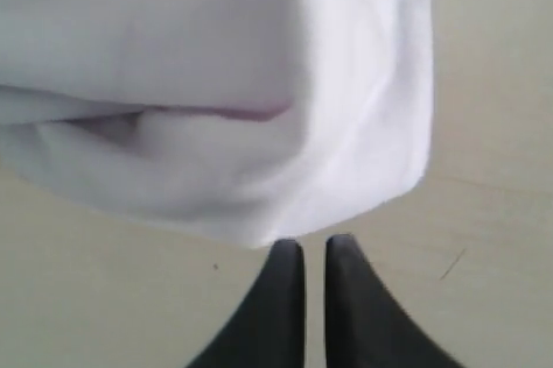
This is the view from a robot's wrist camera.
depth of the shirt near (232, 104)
About 18.5 centimeters
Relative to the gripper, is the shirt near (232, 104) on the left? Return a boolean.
True
